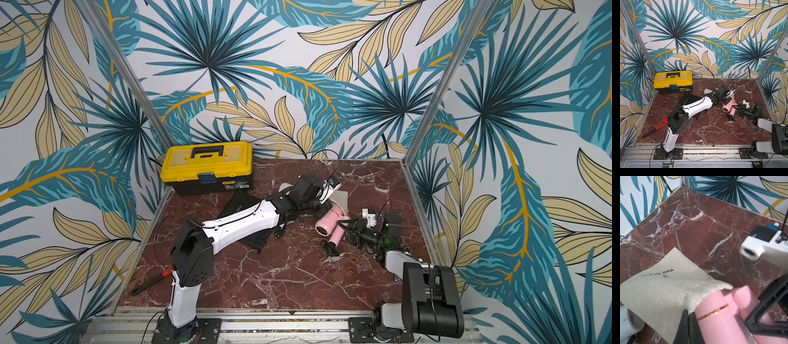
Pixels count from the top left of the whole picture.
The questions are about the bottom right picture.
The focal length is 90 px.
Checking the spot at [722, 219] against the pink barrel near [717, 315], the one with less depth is the pink barrel near [717, 315].
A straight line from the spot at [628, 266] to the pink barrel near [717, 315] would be 12.8 inches long.
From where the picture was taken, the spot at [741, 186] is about 16.6 inches away.
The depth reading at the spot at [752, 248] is 6.5 inches.
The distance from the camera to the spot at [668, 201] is 16.8 inches.
